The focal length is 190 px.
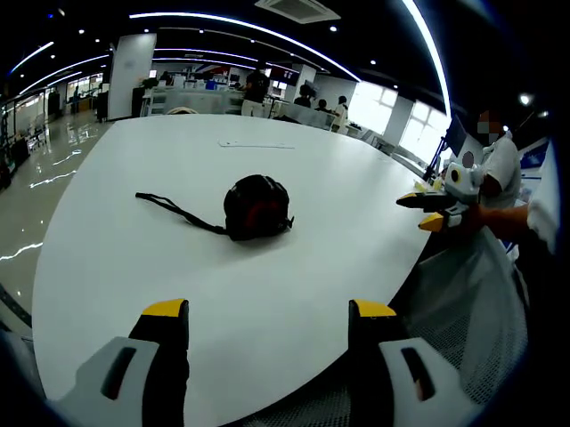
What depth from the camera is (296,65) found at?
531.9 centimetres

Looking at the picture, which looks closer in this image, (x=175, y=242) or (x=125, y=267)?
(x=125, y=267)

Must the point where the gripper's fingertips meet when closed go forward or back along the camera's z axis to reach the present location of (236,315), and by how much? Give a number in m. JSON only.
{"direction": "forward", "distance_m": 0.059}

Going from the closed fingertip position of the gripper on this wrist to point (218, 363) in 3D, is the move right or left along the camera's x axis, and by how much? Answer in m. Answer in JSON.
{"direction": "left", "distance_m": 0.058}

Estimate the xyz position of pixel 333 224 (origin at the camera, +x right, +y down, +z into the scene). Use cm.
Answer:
(10.8, 1.3, 35.2)

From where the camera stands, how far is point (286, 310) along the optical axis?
193 millimetres

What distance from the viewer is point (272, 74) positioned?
2855 mm

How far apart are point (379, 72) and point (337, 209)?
6.519 meters

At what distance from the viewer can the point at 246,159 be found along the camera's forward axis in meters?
0.489

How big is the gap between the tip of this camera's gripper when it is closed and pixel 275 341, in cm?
8.1

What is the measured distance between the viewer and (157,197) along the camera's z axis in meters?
0.272

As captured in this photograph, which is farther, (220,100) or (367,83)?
(367,83)

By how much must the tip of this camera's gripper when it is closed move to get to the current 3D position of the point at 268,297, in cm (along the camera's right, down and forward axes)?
(-1.4, 3.3, 8.6)

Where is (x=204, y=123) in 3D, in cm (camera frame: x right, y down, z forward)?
(-33.3, -43.1, 73.4)

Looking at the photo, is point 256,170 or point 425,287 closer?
point 425,287

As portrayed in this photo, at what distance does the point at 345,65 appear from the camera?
14.523ft

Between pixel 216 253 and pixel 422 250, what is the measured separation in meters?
0.476

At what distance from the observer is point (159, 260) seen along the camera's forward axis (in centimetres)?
19.4

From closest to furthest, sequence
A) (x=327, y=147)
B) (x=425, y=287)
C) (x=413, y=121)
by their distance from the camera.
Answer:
1. (x=425, y=287)
2. (x=327, y=147)
3. (x=413, y=121)

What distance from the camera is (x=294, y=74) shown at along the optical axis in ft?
9.856

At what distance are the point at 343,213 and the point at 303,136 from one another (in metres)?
0.707

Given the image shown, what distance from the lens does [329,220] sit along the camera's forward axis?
0.360 metres

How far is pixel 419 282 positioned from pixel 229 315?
0.349 metres

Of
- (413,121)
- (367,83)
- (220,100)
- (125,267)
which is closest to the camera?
(125,267)

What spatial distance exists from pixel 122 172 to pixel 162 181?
4.95 inches

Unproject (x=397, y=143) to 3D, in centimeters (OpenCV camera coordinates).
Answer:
(368.3, -227.4, 458.6)

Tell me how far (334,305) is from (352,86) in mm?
7473
